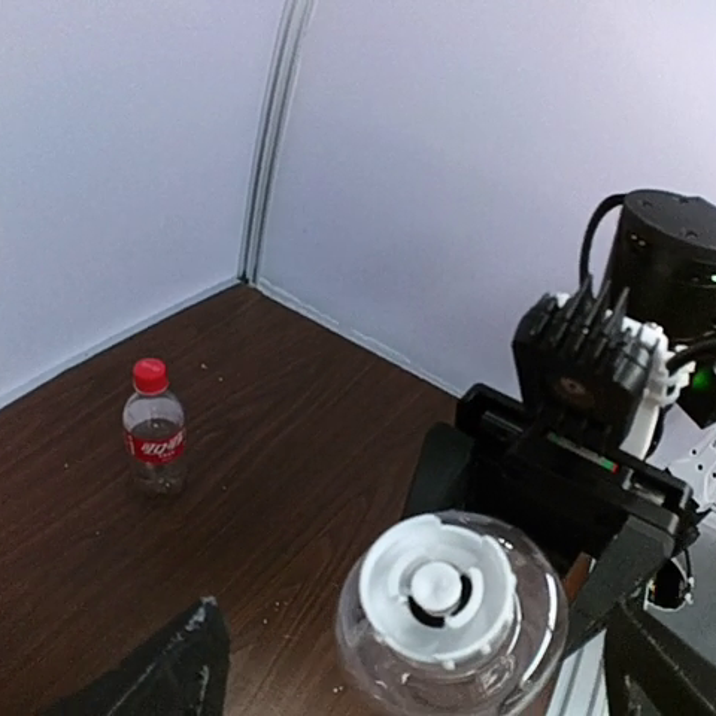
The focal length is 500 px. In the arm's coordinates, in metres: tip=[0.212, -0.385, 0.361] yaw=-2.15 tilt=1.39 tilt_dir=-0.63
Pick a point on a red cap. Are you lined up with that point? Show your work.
Red cap: at (151, 381)
Going straight down, the gripper lands at: (416, 633)
Offset right in the image ~ -0.186 m
Offset up in the image ~ 0.272 m
Image right, in the arm's axes = (cos(yaw), sin(yaw)) = (cos(-2.15), sin(-2.15)) = (-0.547, -0.837)
Image up, in the arm's axes = (-sin(yaw), cos(yaw)) = (0.837, -0.547)
Move = offset right * image right + offset up * image up = -0.186 * (-0.547, -0.837) + 0.272 * (0.837, -0.547) = (0.329, 0.007) m
Target = tip + move = (0.212, -0.385) + (0.329, 0.007) = (0.541, -0.378) m
Length of the move = sqrt(0.329**2 + 0.007**2) = 0.329 m
Lined up (within 0.02 m)? 0.329 >= 0.02, so no
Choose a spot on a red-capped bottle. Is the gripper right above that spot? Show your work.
Red-capped bottle: at (154, 418)
Going straight down, the gripper lands at: (416, 633)
Offset right in the image ~ -0.184 m
Offset up in the image ~ 0.269 m
Image right, in the arm's axes = (cos(yaw), sin(yaw)) = (cos(-2.15), sin(-2.15)) = (-0.547, -0.837)
Image up, in the arm's axes = (-sin(yaw), cos(yaw)) = (0.837, -0.547)
Move = offset right * image right + offset up * image up = -0.184 * (-0.547, -0.837) + 0.269 * (0.837, -0.547) = (0.326, 0.007) m
Target = tip + move = (0.212, -0.385) + (0.326, 0.007) = (0.538, -0.378) m
Length of the move = sqrt(0.326**2 + 0.007**2) = 0.326 m
Lined up (within 0.02 m)? 0.326 >= 0.02, so no
